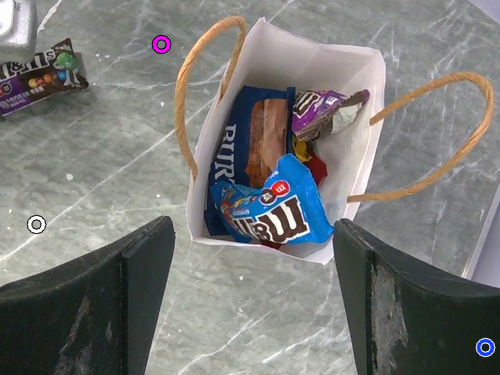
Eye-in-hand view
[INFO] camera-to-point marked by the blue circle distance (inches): 2
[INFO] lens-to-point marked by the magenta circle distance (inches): 16
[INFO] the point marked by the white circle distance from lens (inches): 15
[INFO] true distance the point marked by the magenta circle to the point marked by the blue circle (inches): 17
